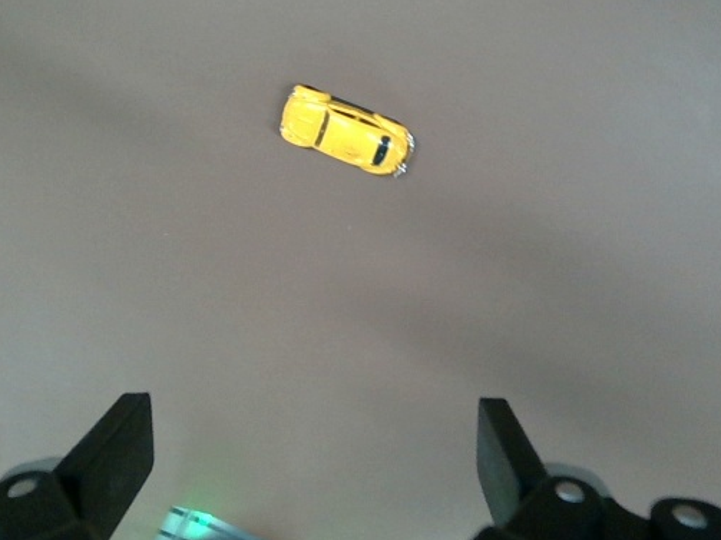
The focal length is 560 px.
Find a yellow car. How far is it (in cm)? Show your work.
Position in the image: (321, 122)
Opposite edges: (284, 108), (408, 155)
Size in the image = sqrt((408 - 284)^2 + (155 - 108)^2) = 133 px
True size: about 10.8 cm
Distance from the camera = focal length * true size / size in the image = 560 * 10.8 / 133 = 45.5 cm
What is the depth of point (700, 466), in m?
0.53
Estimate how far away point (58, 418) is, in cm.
58.3
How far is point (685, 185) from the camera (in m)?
0.46
